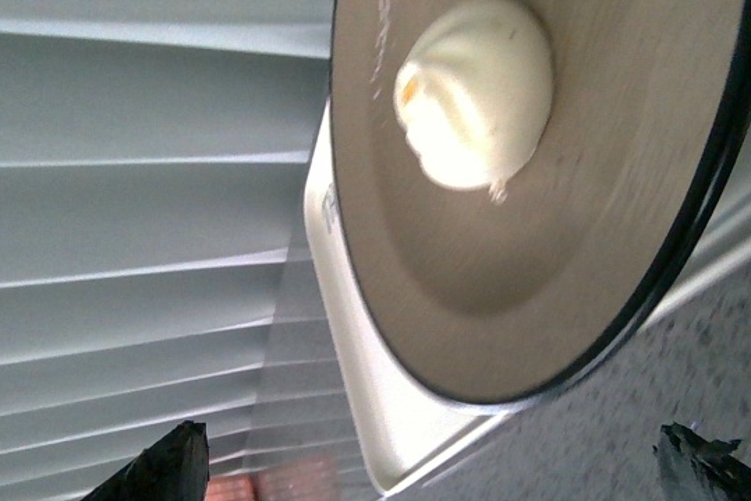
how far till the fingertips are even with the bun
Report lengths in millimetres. About 92 mm.
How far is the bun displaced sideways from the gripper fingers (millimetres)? Right: 20 mm.
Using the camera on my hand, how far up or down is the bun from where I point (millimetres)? Up: 46 mm.
